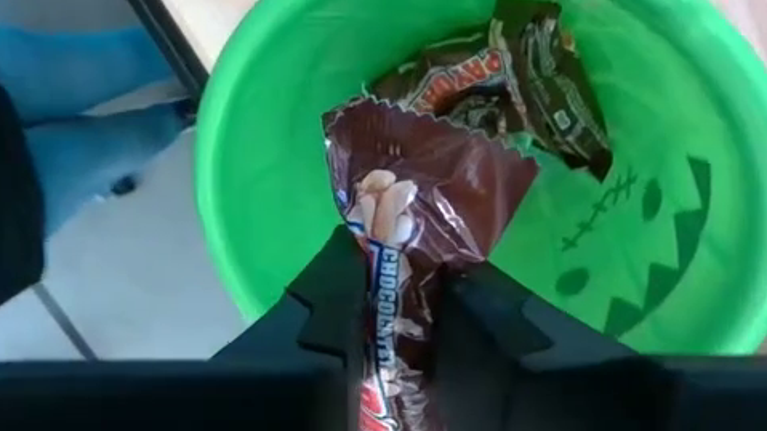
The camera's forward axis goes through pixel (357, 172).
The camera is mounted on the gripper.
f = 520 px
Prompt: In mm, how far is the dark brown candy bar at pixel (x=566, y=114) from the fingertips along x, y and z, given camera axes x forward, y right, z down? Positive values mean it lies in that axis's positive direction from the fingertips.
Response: (111, 79, -40)

